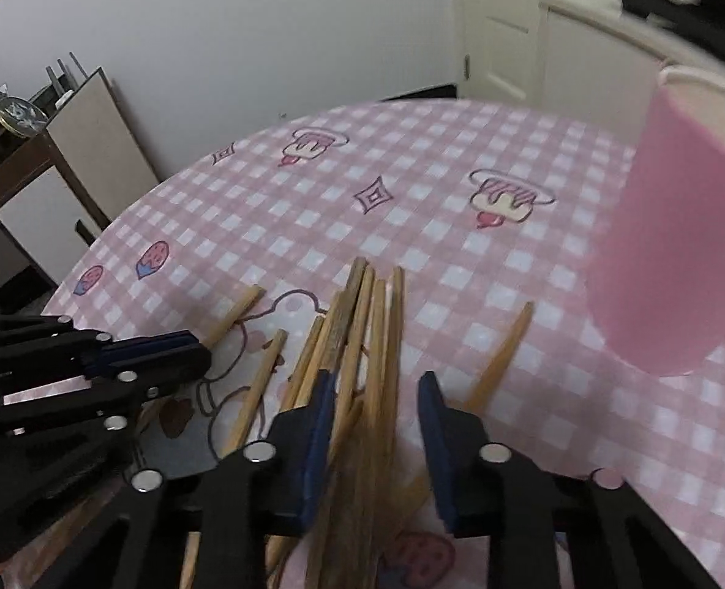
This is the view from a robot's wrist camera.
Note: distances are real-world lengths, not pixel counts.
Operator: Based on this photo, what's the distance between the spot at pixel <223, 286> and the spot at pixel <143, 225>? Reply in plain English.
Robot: Somewhere around 11.4 centimetres.
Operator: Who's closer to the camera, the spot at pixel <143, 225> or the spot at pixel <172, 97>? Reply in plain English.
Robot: Closer: the spot at pixel <143, 225>
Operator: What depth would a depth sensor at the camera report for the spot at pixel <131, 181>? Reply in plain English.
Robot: 104.7 centimetres.
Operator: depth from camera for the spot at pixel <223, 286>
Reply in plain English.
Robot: Somewhere near 19.9 centimetres.
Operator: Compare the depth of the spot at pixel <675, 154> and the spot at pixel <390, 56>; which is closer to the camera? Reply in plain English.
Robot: The spot at pixel <675, 154> sits closer.
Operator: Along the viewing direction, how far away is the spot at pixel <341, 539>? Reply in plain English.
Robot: Around 11.8 centimetres.
